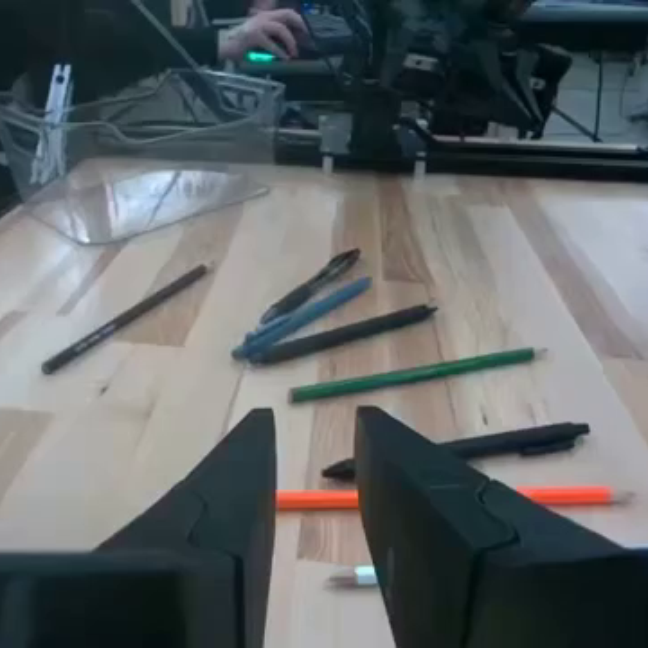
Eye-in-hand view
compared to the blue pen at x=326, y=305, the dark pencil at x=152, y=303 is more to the left in this shot.
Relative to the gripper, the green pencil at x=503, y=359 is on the right.
